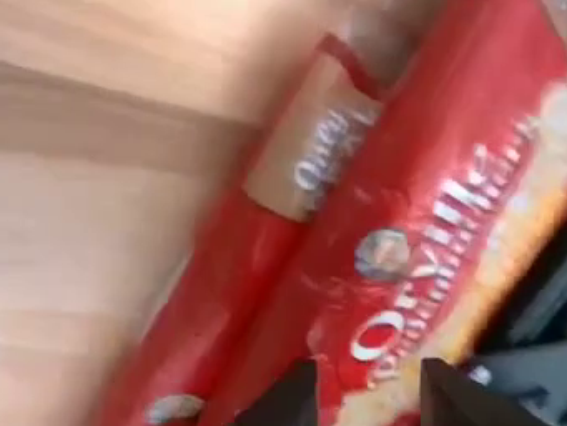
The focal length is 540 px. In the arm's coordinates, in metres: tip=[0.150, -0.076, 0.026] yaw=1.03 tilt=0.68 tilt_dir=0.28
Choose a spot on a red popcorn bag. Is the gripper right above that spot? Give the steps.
Red popcorn bag: pixel (511, 107)
Where the gripper would land: (333, 320)
Gap right in the image ≈ 0.051 m
Gap up in the image ≈ 0.033 m
Image right, in the arm's axes = (cos(yaw), sin(yaw)) = (cos(1.03), sin(1.03)) = (0.515, 0.857)
Image up, in the arm's axes = (-sin(yaw), cos(yaw)) = (-0.857, 0.515)
Move = gap right * image right + gap up * image up = 0.051 * (0.515, 0.857) + 0.033 * (-0.857, 0.515) = (-0.002, 0.061) m
New position = tip + move = (0.150, -0.076) + (-0.002, 0.061) = (0.148, -0.015) m
Length of the move = sqrt((-0.002)^2 + 0.061^2) = 0.061 m
Lined up (within 0.02 m)? 0.061 >= 0.02, so no
